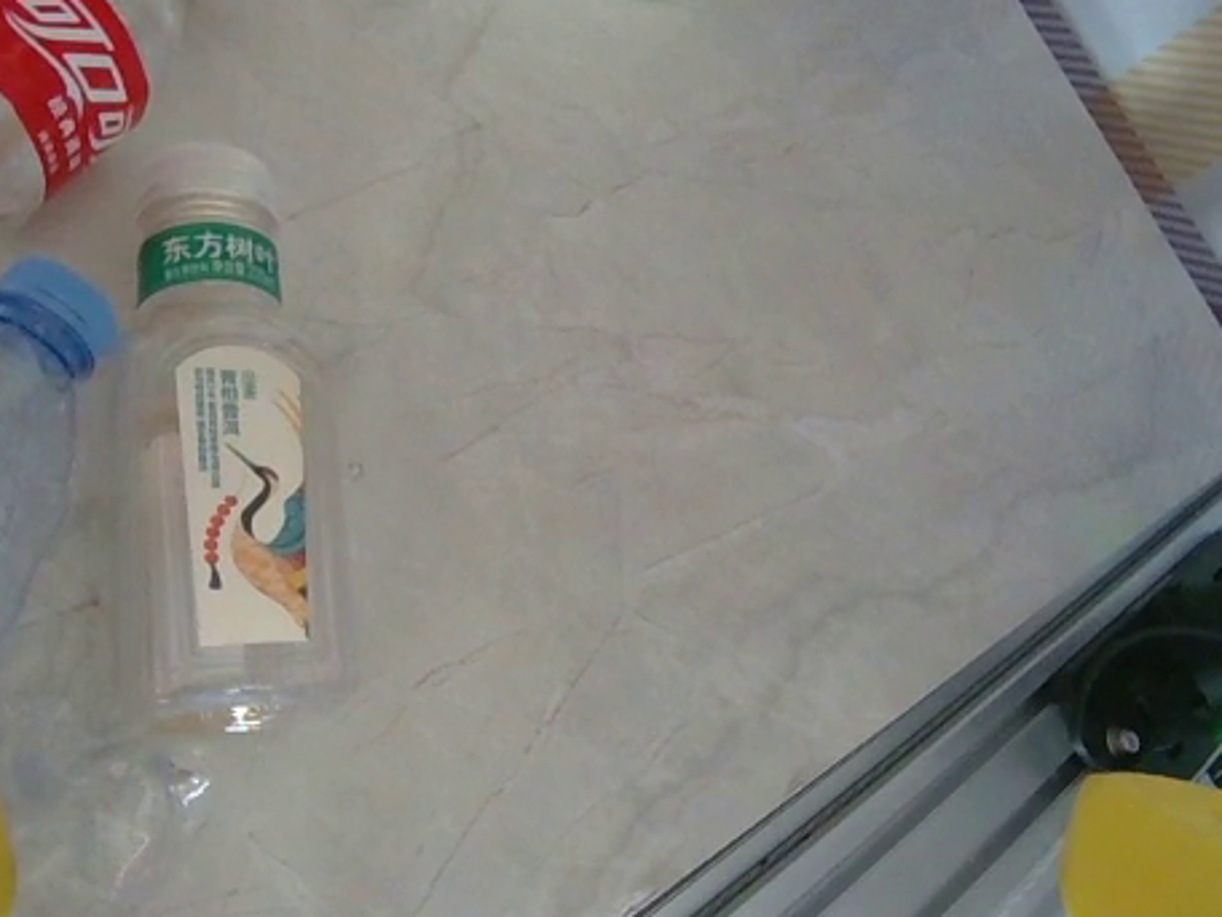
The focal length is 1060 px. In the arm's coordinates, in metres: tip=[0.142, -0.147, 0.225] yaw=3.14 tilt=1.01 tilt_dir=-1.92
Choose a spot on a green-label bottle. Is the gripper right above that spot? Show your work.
Green-label bottle: pixel (234, 516)
Going straight down, the gripper lands at: (152, 912)
Error right in the picture: about 0.002 m
Error up in the picture: about 0.086 m
Picture right, in the arm's axes = (cos(yaw), sin(yaw)) = (cos(3.14), sin(3.14)) = (-1.000, 0.002)
Picture up, in the arm's axes = (-sin(yaw), cos(yaw)) = (-0.002, -1.000)
Move = error right * picture right + error up * picture up = 0.002 * (-1.000, 0.002) + 0.086 * (-0.002, -1.000) = (-0.002, -0.086) m
Target = tip + move = (0.142, -0.147) + (-0.002, -0.086) = (0.140, -0.233) m
Length of the move = sqrt((-0.002)^2 + (-0.086)^2) = 0.086 m
Lined up (within 0.02 m)? 0.086 >= 0.02, so no
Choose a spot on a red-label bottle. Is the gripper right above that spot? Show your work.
Red-label bottle: pixel (22, 54)
Going straight down, the gripper lands at: (152, 912)
Error right in the picture: about -0.067 m
Error up in the picture: about 0.199 m
Picture right, in the arm's axes = (cos(yaw), sin(yaw)) = (cos(3.14), sin(3.14)) = (-1.000, 0.002)
Picture up, in the arm's axes = (-sin(yaw), cos(yaw)) = (-0.002, -1.000)
Move = error right * picture right + error up * picture up = -0.067 * (-1.000, 0.002) + 0.199 * (-0.002, -1.000) = (0.067, -0.199) m
Target = tip + move = (0.142, -0.147) + (0.067, -0.199) = (0.209, -0.346) m
Length of the move = sqrt(0.067^2 + (-0.199)^2) = 0.210 m
Lined up (within 0.02 m)? 0.210 >= 0.02, so no
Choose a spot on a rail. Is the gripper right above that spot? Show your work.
Rail: pixel (866, 859)
Going straight down, the gripper lands at: (152, 912)
Error right in the picture: about 0.249 m
Error up in the picture: about 0.020 m
Picture right, in the arm's axes = (cos(yaw), sin(yaw)) = (cos(3.14), sin(3.14)) = (-1.000, 0.002)
Picture up, in the arm's axes = (-sin(yaw), cos(yaw)) = (-0.002, -1.000)
Move = error right * picture right + error up * picture up = 0.249 * (-1.000, 0.002) + 0.020 * (-0.002, -1.000) = (-0.249, -0.020) m
Target = tip + move = (0.142, -0.147) + (-0.249, -0.020) = (-0.107, -0.167) m
Length of the move = sqrt((-0.249)^2 + (-0.020)^2) = 0.250 m
Lined up (within 0.02 m)? 0.250 >= 0.02, so no
